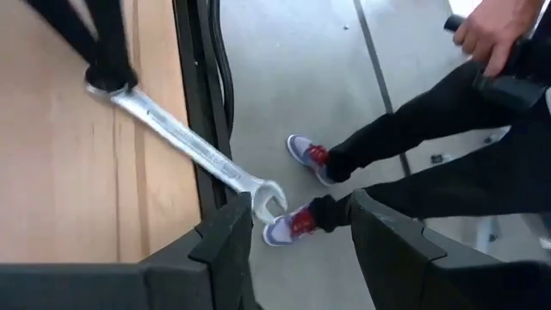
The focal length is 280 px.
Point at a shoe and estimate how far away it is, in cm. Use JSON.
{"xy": [311, 154], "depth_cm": 109.7}
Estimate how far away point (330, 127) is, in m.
1.286
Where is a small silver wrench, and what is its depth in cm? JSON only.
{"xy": [131, 99], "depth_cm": 12.5}
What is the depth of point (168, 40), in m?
0.144
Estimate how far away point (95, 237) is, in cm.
10.6
